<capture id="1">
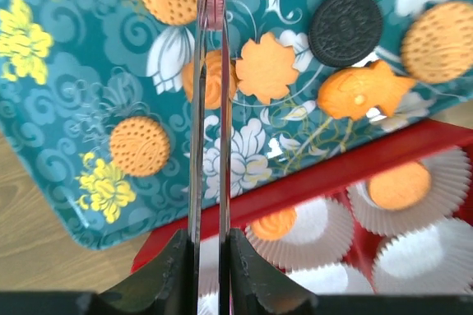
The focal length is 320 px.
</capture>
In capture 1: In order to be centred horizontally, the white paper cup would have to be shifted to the left.
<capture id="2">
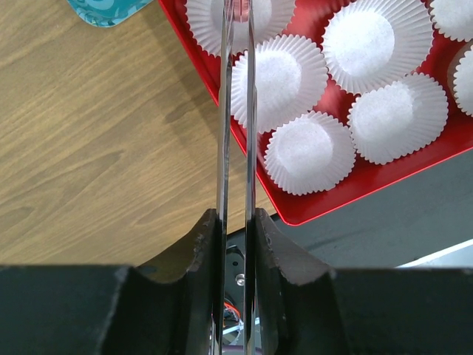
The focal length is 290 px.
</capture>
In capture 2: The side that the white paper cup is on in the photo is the right.
